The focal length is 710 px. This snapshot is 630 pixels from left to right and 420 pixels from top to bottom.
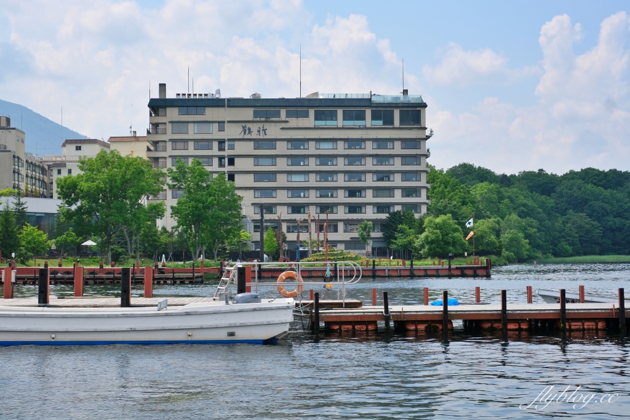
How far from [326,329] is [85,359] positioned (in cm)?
1146

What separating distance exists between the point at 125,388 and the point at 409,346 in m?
12.9

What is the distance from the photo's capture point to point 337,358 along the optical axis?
28.0m

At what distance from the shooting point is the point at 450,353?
96.7ft

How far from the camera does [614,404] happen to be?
20891 mm

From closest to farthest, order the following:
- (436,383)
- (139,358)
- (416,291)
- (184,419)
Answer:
(184,419)
(436,383)
(139,358)
(416,291)

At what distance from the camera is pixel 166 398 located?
21969mm

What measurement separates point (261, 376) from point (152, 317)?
745 centimetres

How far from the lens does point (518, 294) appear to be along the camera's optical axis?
58562mm

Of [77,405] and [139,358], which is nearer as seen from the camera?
[77,405]

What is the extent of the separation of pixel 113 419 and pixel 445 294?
17.4 meters

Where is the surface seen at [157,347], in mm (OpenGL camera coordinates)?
(-6643, -5785, -30188)

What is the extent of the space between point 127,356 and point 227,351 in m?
3.98

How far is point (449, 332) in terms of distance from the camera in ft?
114

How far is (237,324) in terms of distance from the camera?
30.3 meters

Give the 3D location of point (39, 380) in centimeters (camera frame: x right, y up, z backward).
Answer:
(-947, -585, -2456)

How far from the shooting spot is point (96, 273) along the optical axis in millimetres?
77875

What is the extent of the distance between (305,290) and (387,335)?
35.5m

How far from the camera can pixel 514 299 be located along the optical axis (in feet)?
170

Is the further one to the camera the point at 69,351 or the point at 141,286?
the point at 141,286

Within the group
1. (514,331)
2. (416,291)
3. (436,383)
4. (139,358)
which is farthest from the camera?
(416,291)

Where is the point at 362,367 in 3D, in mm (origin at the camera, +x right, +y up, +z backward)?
(1750, -5792, -26219)

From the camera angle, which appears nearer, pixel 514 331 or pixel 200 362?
pixel 200 362
